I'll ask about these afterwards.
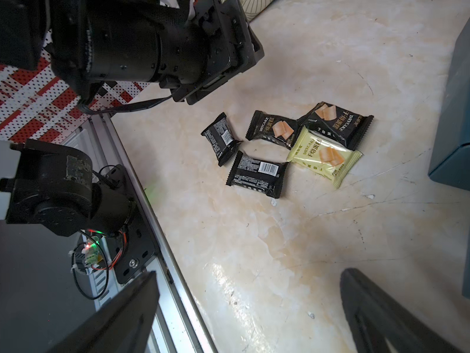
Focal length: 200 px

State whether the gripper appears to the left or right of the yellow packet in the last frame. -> left
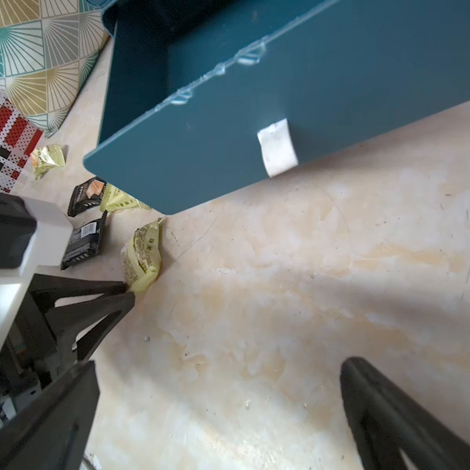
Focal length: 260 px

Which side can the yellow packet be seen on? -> left
